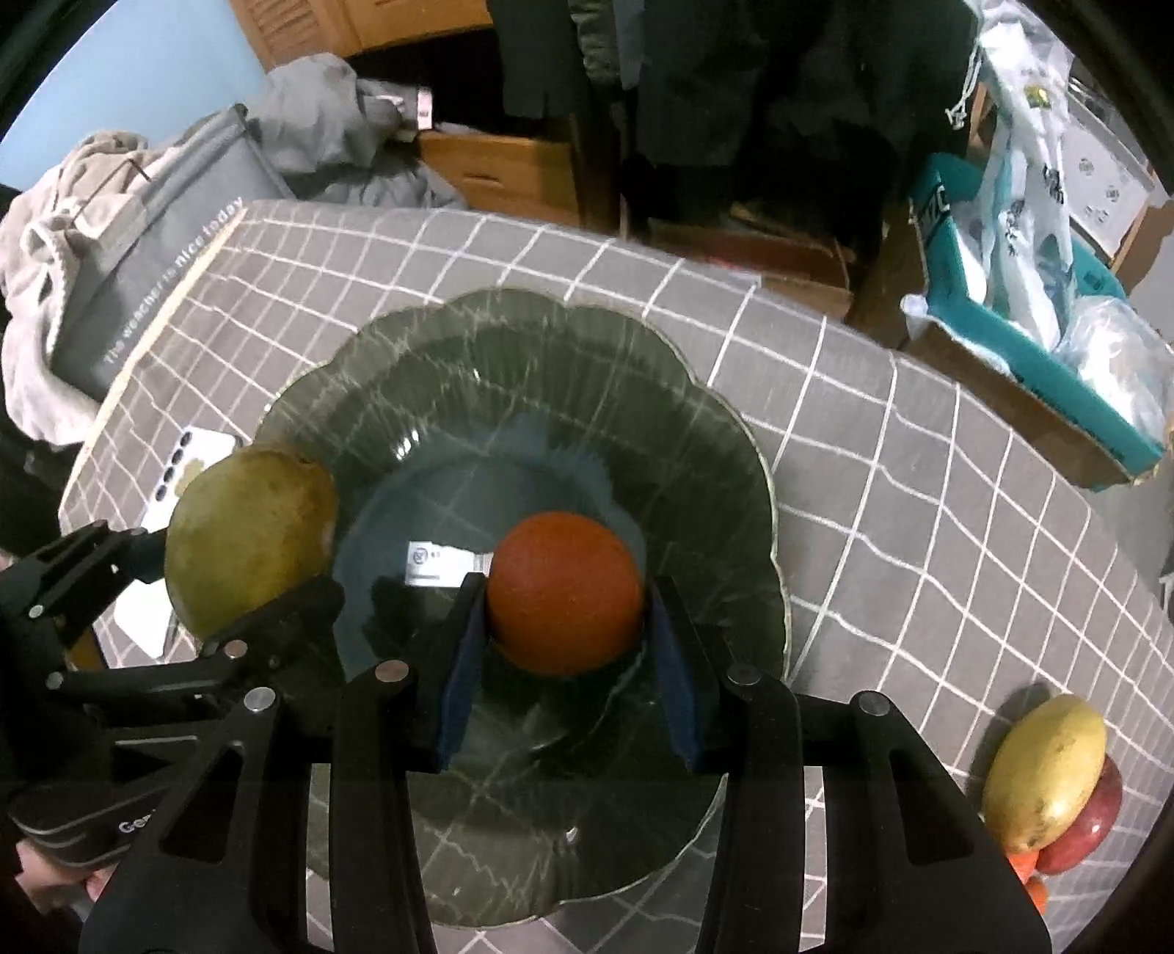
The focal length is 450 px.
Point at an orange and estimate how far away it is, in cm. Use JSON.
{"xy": [564, 594], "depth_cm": 10.6}
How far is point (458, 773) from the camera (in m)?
0.155
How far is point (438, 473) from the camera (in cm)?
20.5
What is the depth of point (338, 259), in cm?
27.1
